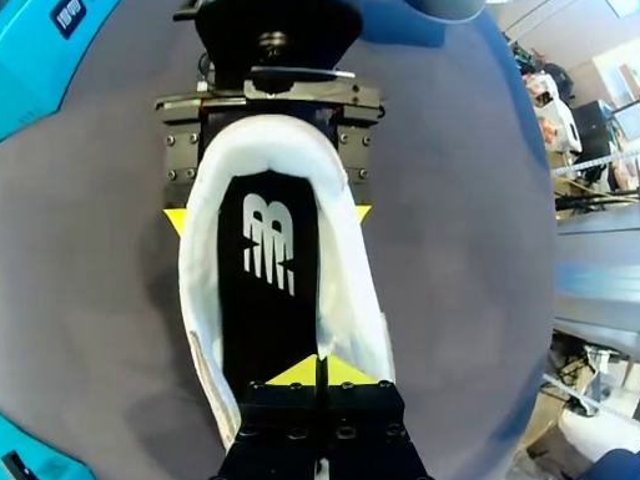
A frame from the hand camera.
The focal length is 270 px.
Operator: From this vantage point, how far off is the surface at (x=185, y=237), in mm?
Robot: 98 mm
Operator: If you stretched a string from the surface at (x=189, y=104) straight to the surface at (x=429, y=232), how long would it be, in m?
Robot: 0.207 m
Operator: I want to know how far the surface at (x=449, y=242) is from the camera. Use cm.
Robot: 22.2 cm
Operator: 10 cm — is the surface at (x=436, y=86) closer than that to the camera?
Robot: no
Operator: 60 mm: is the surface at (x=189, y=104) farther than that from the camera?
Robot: yes
